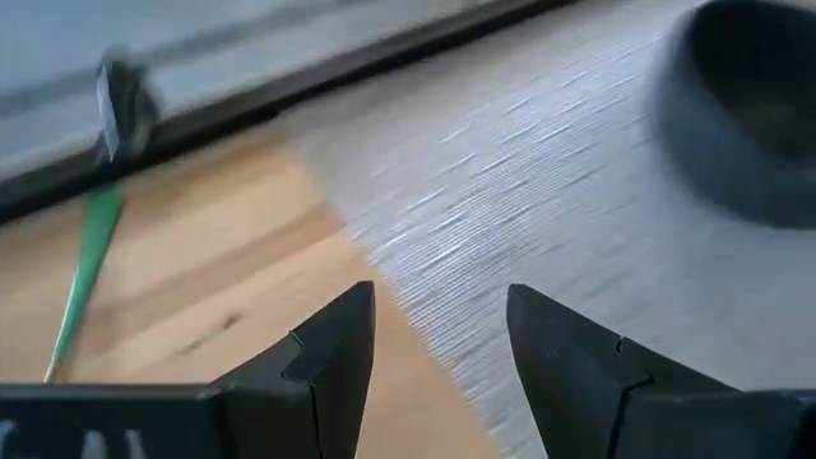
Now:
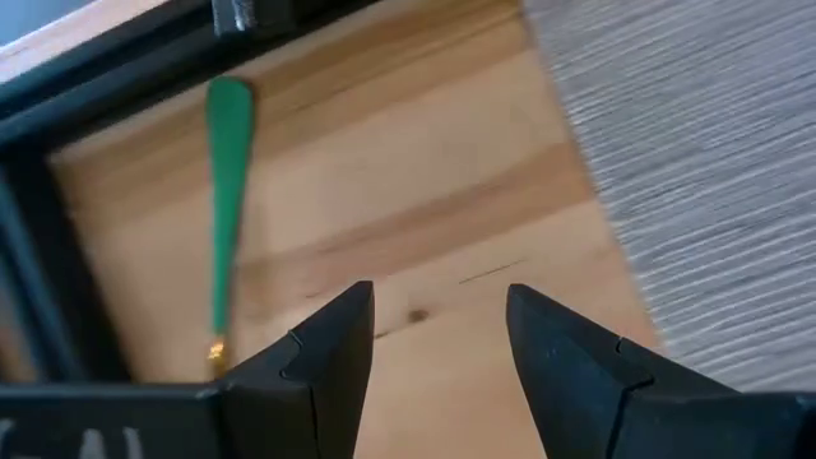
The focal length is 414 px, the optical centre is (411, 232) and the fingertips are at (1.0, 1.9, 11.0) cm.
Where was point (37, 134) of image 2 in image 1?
out of view
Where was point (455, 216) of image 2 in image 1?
[252, 255]
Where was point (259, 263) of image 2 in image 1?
[109, 306]
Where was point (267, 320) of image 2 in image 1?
[111, 348]
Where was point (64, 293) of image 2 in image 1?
out of view
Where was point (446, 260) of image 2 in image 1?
[248, 283]
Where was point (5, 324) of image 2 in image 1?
out of view
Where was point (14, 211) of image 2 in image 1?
out of view
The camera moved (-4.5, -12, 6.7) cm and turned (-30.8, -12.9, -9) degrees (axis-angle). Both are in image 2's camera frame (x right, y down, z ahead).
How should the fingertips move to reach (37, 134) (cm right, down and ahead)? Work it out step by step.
In image 1: out of view, so can't triangulate
Estimated depth ~ 16.5 cm
Right of the camera ~ -15.1 cm
Down from the camera ~ -4.0 cm
Offset = (right, down, depth) - fingertips = (-15.1, -4.0, 16.5) - (1.0, 1.9, 11.0) = (-16.1, -5.9, 5.5) cm
Between the fingers? no
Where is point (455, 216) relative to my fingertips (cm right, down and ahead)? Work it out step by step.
In image 1: (252, 255)
Lens distortion: small
With the camera's turn undone = (252, 255) rotated by (30.8, 12.9, 9) degrees = (357, 0)
Shift in y = 0 - 216 = -216 px
Pixels from centre = 0 - 232 = -232 px
Depth = (focal length * move down - pixels from centre * move ahead) / shift = (414 * (-12) - (-232) * 6.7) / (-216) = (-4968 - (-1554.4)) / (-216) = -3413.6 / (-216) = 15.8 cm
Right of the camera = (x - centre x) * depth / focal length = (455 - 411) * 15.8 / 414 = 1.7 cm
Down from the camera = (y - centre y) * depth / focal length = (216 - 232) * 15.8 / 414 = -0.6 cm
Offset = (right, down, depth) - fingertips = (1.7, -0.6, 15.8) - (1.0, 1.9, 11.0) = (0.7, -2.5, 4.8) cm
Between the fingers? no
